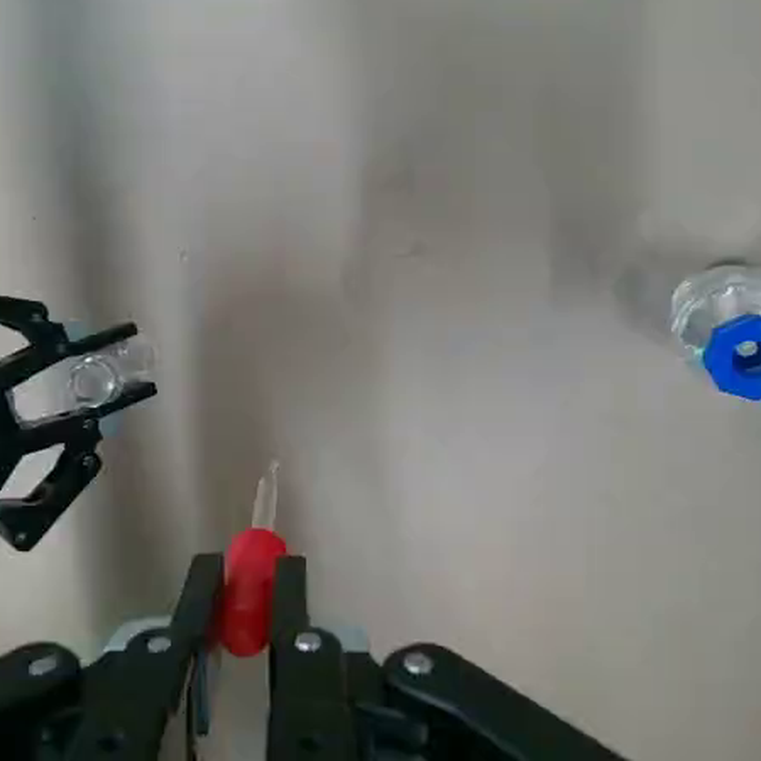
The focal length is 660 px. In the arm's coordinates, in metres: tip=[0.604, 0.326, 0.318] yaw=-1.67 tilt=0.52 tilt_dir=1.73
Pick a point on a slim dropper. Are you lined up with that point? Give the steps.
Slim dropper: at (247, 601)
Going straight down, the gripper lands at: (512, 337)
Gap right in the image ≈ 0.007 m, ignoring height (the point only appears left of the landing spot because of the viewpoint)
Gap up in the image ≈ 0.005 m, ignoring height (the point only appears below the landing spot because of the viewpoint)
Image right, in the arm's axes = (cos(yaw), sin(yaw)) = (cos(-1.67), sin(-1.67)) = (-0.099, -0.995)
Image up, in the arm's axes = (-sin(yaw), cos(yaw)) = (0.995, -0.099)
Move = gap right · image right + gap up · image up = 0.007 · (-0.099, -0.995) + 0.005 · (0.995, -0.099) = (0.004, -0.007) m
Target = tip + move = (0.604, 0.326) + (0.004, -0.007) = (0.608, 0.319) m
Length of the move = √(0.004² + (-0.007)²) = 0.008 m
Lined up (within 0.02 m)? 0.008 < 0.02, so yes
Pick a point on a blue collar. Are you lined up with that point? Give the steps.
Blue collar: at (760, 355)
Going straight down, the gripper lands at: (512, 337)
Gap right in the image ≈ 0.121 m
Gap up in the image ≈ 0.020 m, ignoring height (the point only appears below the landing spot because of the viewpoint)
Image right, in the arm's axes = (cos(yaw), sin(yaw)) = (cos(-1.67), sin(-1.67)) = (-0.099, -0.995)
Image up, in the arm's axes = (-sin(yaw), cos(yaw)) = (0.995, -0.099)
Move = gap right · image right + gap up · image up = 0.121 · (-0.099, -0.995) + 0.020 · (0.995, -0.099) = (0.008, -0.122) m
Target = tip + move = (0.604, 0.326) + (0.008, -0.122) = (0.612, 0.204) m
Length of the move = √(0.008² + (-0.122)²) = 0.122 m
Lined up (within 0.02 m)? 0.122 ≥ 0.02, so no
